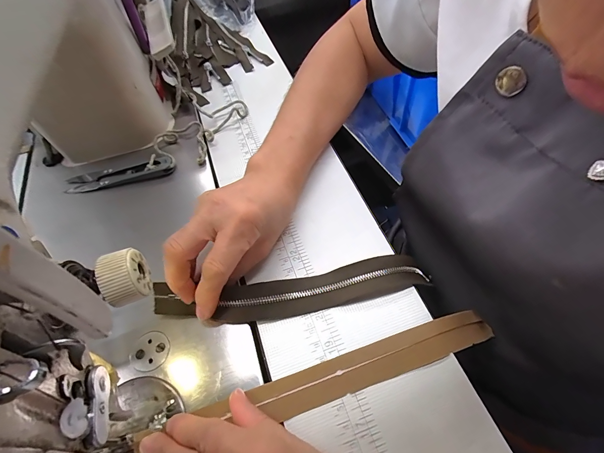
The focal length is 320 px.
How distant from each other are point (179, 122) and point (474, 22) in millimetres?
289

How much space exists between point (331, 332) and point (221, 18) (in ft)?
1.470

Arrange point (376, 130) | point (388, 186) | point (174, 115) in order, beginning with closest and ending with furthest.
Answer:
point (174, 115) < point (376, 130) < point (388, 186)

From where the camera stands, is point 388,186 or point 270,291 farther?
point 388,186

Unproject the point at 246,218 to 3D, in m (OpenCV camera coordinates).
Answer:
(-0.035, -0.005, 0.204)

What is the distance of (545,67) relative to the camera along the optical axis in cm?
16.2

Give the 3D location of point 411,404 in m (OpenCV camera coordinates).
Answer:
(0.068, 0.111, 0.198)

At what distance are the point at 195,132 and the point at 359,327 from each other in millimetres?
261

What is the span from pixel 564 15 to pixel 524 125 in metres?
0.125

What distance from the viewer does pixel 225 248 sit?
0.661 ft

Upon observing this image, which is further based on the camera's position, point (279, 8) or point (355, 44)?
point (279, 8)

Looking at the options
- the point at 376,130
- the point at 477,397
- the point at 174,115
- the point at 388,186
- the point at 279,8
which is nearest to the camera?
the point at 477,397

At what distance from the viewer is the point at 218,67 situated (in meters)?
0.393

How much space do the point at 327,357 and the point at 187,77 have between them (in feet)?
1.190

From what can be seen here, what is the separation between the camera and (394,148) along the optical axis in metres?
0.677

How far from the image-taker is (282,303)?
0.230 metres

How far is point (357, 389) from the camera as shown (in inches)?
7.99

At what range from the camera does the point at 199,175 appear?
12.46 inches

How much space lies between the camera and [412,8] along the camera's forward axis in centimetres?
26.5

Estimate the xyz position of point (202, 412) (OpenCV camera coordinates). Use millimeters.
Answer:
(-62, 117, 199)

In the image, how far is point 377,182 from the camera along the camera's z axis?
4.001 feet

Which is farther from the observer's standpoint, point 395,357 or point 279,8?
point 279,8

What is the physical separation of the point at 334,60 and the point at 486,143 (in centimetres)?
18.6
